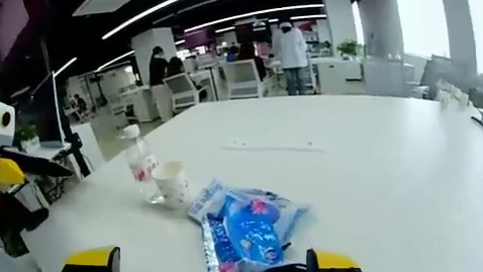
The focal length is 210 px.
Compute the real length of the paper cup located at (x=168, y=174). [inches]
3.9
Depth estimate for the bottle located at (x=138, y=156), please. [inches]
16.3
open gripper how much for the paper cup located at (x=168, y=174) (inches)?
2.3
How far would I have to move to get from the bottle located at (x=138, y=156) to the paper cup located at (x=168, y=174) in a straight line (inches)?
2.8
